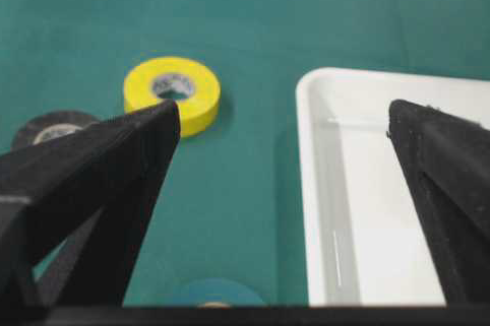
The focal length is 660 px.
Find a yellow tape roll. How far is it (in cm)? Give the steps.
Pixel: (179, 79)
Endpoints: (129, 72), (216, 111)
Size in the image = √((216 - 129)² + (111 - 72)²) = 95 px
Physical size ≈ 7.0 cm
Distance = focal length × physical size / size in the image = 660 × 7.0 / 95 = 48.6 cm
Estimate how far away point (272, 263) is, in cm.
42.6
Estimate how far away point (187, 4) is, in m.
0.616
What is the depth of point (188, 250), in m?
0.423
